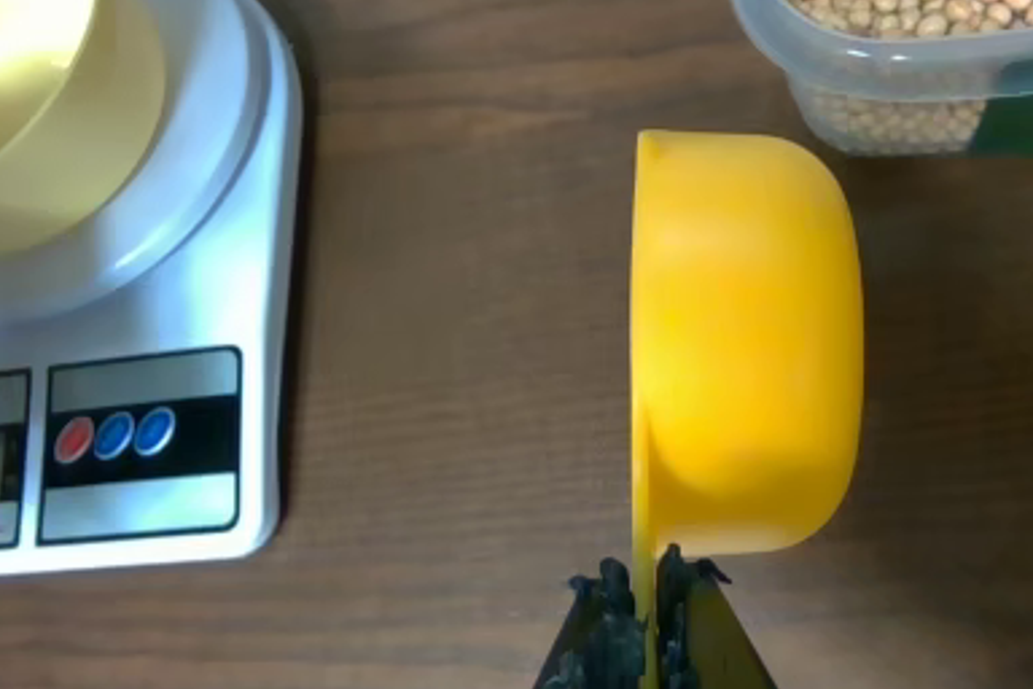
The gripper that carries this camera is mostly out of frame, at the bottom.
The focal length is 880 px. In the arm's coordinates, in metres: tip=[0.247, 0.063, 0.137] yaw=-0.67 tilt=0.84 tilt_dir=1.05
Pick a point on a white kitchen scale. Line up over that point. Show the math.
White kitchen scale: pixel (98, 340)
Going straight down, the gripper lands at: (715, 686)
Gap right in the picture ~ -0.190 m
Gap up in the picture ~ 0.100 m
Picture right, in the arm's axes = (cos(yaw), sin(yaw)) = (cos(-0.67), sin(-0.67)) = (0.784, -0.621)
Picture up, in the arm's axes = (-sin(yaw), cos(yaw)) = (0.621, 0.784)
Move = gap right * picture right + gap up * picture up = -0.190 * (0.784, -0.621) + 0.100 * (0.621, 0.784) = (-0.087, 0.196) m
Goal = tip + move = (0.247, 0.063) + (-0.087, 0.196) = (0.160, 0.259) m
Distance to move = sqrt((-0.087)**2 + 0.196**2) = 0.214 m
Lined up already (within 0.02 m)? 0.214 >= 0.02, so no
